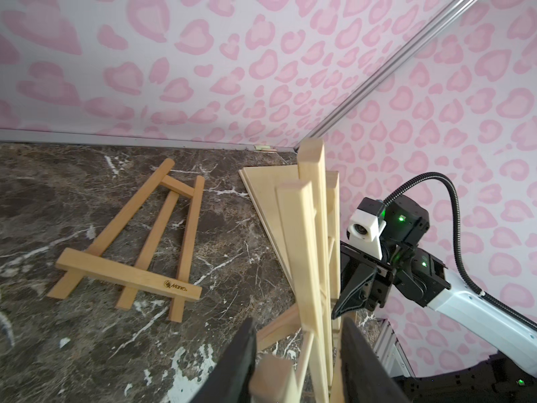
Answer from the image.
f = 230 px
To get my fingers lined up with the small brown easel at pixel (81, 263), which way and how far do I move sideways? Give it in centimeters. Digits only. Positive means right. -> -29.0
Along the approach axis only, how far from the fingertips to the small brown easel at pixel (81, 263)? Give it in centimeters. Digits only. -> 17.1
